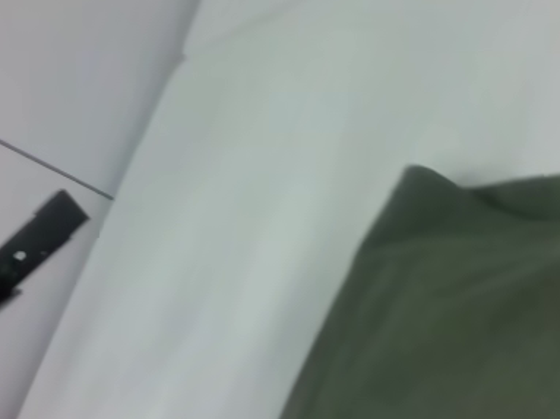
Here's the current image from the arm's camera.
distance camera the spot at column 176, row 12
Roughly is fine.
=> That's 98cm.
distance camera the spot at column 353, row 158
Roughly is fine.
=> That's 53cm.
distance camera the spot at column 477, row 194
Roughly is fine.
=> That's 41cm.
